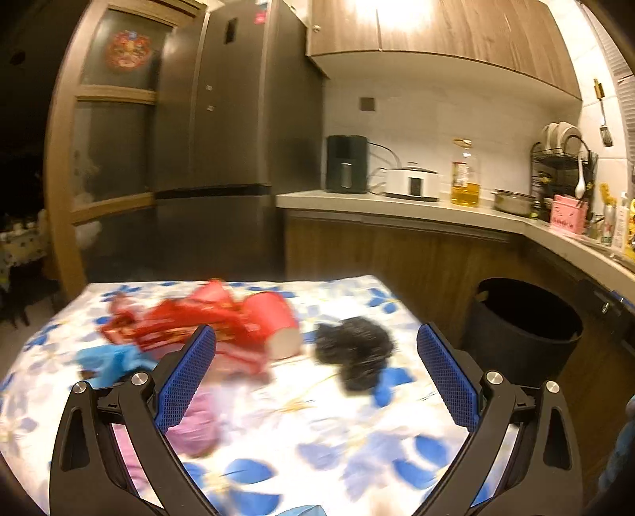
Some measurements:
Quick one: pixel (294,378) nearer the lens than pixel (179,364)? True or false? False
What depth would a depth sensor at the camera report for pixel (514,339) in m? ~0.222 m
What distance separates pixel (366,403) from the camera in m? ~0.226 m
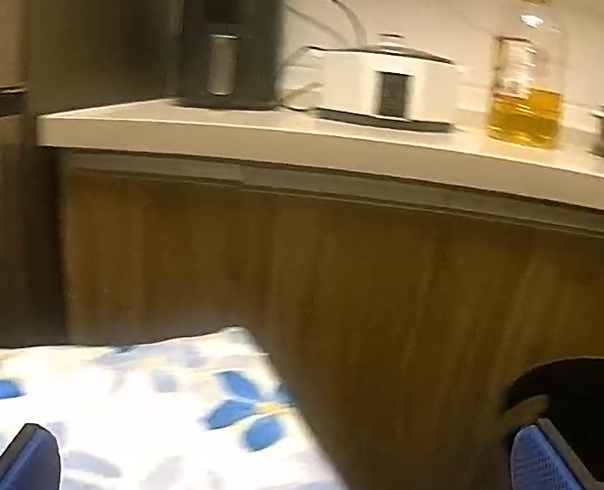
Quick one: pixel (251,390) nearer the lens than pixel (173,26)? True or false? True
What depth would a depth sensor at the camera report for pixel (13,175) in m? ~0.777 m
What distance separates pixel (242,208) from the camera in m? ~0.831 m
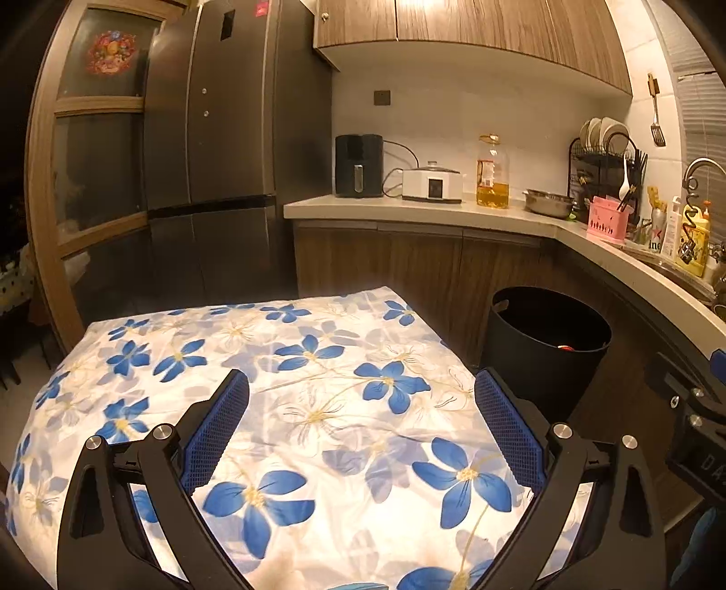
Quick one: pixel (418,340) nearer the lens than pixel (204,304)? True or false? True
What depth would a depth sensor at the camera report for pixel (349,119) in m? ~1.267 m
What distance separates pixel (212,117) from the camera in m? ~0.740 m
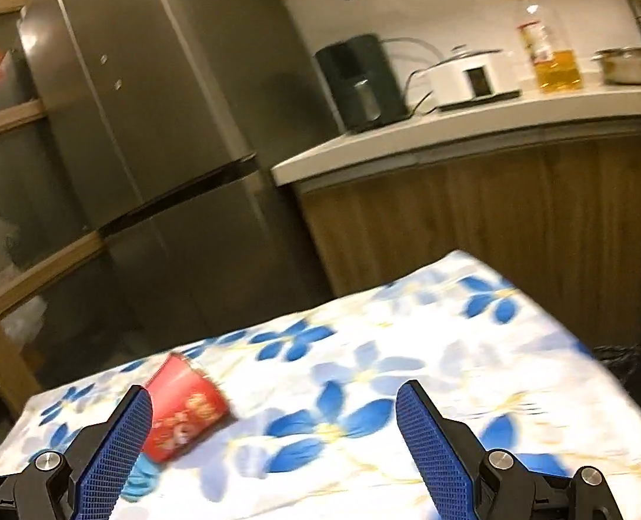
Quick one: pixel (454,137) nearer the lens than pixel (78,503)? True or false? False
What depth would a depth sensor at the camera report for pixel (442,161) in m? ~0.720 m
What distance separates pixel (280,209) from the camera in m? ~0.869 m
